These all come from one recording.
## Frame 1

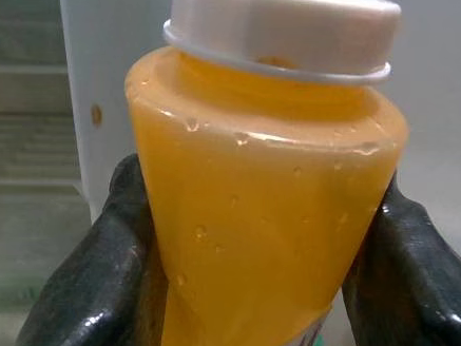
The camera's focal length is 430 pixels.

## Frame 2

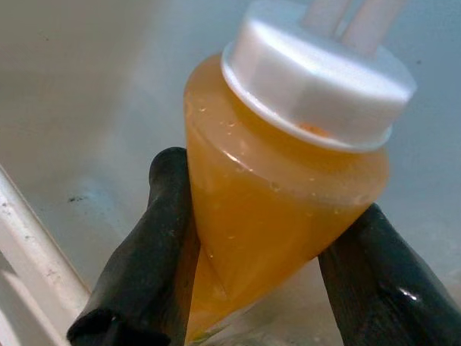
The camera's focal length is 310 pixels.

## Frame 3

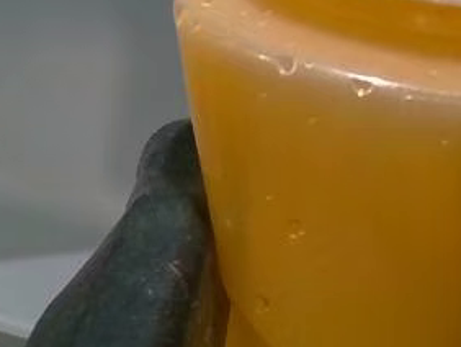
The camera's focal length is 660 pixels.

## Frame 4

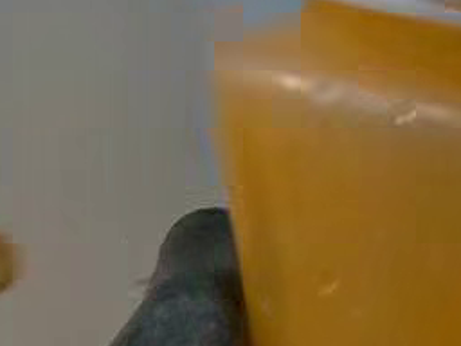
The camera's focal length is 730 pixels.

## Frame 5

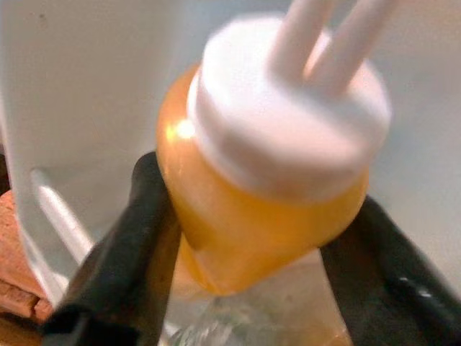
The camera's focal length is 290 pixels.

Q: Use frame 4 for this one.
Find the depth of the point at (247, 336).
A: 2.7 inches
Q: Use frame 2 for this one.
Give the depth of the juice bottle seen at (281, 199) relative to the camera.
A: 2.2 inches
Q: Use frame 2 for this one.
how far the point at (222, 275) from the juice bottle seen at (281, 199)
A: 1.4 inches
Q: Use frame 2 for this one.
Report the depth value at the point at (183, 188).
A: 2.7 inches
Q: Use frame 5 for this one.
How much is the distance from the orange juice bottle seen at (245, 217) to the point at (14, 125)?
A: 5.8 inches
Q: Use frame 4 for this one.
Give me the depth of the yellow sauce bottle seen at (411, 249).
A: 2.3 inches
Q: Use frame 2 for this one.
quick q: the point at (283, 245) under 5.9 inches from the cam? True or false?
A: true
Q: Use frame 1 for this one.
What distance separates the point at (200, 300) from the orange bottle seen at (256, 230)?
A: 0.8 inches
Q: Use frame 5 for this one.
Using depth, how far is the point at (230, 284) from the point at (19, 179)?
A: 6.1 inches
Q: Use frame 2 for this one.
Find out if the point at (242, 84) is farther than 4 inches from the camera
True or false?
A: false
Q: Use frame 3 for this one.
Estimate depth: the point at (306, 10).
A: 2.5 inches
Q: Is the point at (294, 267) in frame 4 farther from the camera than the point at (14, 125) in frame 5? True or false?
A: false
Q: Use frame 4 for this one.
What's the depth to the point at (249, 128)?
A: 2.5 inches
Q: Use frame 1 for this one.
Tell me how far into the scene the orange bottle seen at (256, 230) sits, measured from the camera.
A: 2.5 inches
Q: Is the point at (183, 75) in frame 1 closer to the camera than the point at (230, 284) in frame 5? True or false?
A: true
